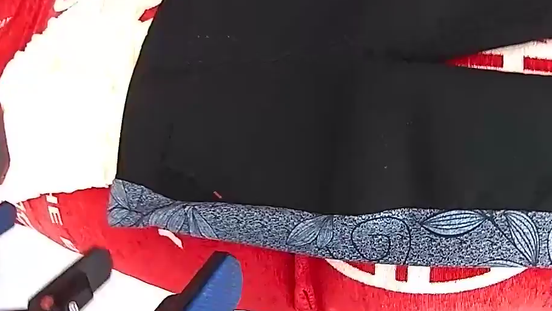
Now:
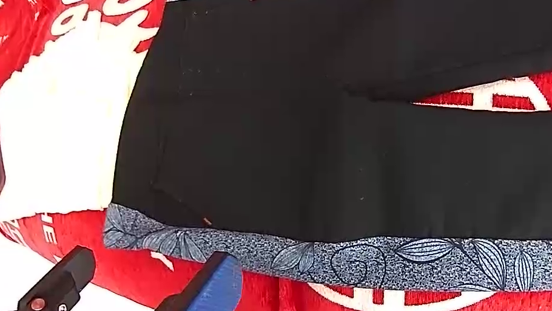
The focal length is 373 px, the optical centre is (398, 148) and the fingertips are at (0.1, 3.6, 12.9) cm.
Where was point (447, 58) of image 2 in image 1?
[474, 19]
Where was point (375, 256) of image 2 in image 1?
[399, 230]
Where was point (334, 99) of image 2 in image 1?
[354, 64]
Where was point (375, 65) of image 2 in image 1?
[397, 26]
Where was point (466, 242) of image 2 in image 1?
[498, 214]
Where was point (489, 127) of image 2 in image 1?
[519, 92]
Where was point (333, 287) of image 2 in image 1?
[353, 263]
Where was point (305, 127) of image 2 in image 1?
[322, 92]
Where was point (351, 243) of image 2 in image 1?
[374, 215]
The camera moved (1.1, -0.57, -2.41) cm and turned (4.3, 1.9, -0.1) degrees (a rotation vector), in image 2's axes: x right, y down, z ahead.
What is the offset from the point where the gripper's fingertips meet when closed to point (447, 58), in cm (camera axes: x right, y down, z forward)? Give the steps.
Match in image 1: (474, 19)
Lens distortion: too large to triangulate
Estimated depth ≈ 35.6 cm
Right of the camera ≈ 4.9 cm
Down from the camera ≈ -8.8 cm
Offset = (right, down, depth) − fingertips = (4.9, -8.8, 35.6) − (0.1, 3.6, 12.9) = (4.8, -12.4, 22.7) cm
Is that point where the fingertips would close? no
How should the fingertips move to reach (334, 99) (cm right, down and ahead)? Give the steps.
Match in image 1: (354, 64)
Lens distortion: small
Corrected for the turn = (354, 64) rotated by (-4.3, -1.9, 0.1) degrees = (342, 93)
Shift in x = 342 − 334 = 8 px, too small to triangulate
Estimated depth ≈ 32.5 cm
Right of the camera = (x − centre x) × depth / focal length = (334 − 398) × 32.5 / 373 = -5.6 cm
Down from the camera = (y − centre y) × depth / focal length = (99 − 148) × 32.5 / 373 = -4.3 cm
Offset = (right, down, depth) − fingertips = (-5.6, -4.3, 32.5) − (0.1, 3.6, 12.9) = (-5.7, -7.9, 19.6) cm
Is that point where the fingertips would close? no
